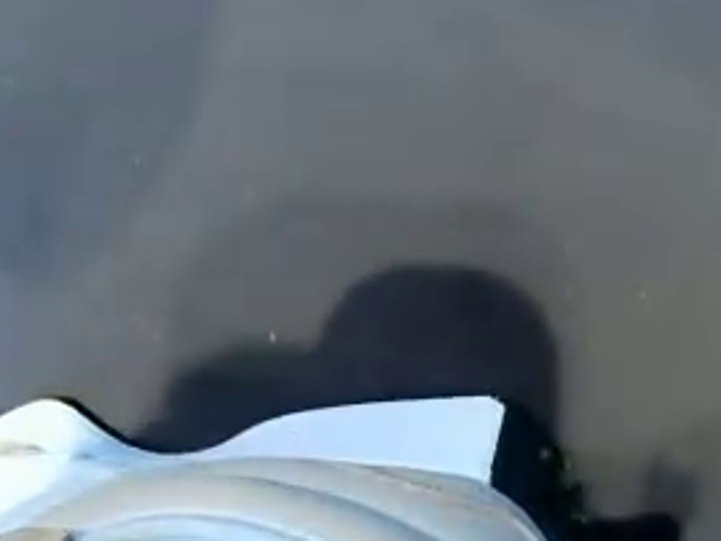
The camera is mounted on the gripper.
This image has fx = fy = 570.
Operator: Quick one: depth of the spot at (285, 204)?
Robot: 17.4cm
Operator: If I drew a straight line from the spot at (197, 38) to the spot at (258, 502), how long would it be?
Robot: 16.6cm
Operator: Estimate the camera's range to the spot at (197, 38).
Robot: 19.0cm
